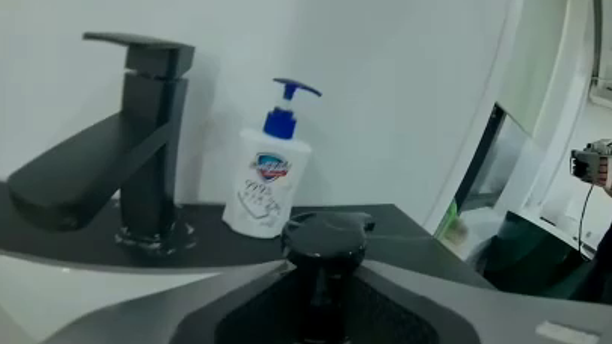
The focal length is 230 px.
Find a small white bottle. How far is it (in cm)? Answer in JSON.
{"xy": [273, 159], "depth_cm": 22.1}
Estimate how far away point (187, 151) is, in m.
0.241
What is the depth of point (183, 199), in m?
0.256
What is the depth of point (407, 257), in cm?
29.8
